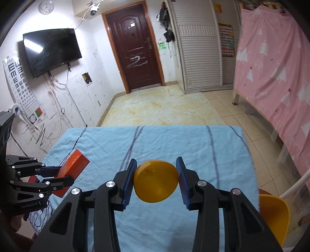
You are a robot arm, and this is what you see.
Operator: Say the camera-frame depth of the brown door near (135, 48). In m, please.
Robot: Roughly 1.98 m
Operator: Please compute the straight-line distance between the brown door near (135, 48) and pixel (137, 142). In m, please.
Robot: Roughly 2.47 m
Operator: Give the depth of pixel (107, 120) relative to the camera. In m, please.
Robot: Roughly 1.89 m
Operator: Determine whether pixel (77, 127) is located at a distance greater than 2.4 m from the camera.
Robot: No
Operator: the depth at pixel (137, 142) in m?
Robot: Roughly 0.26 m
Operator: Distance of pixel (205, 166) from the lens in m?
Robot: Roughly 0.18 m
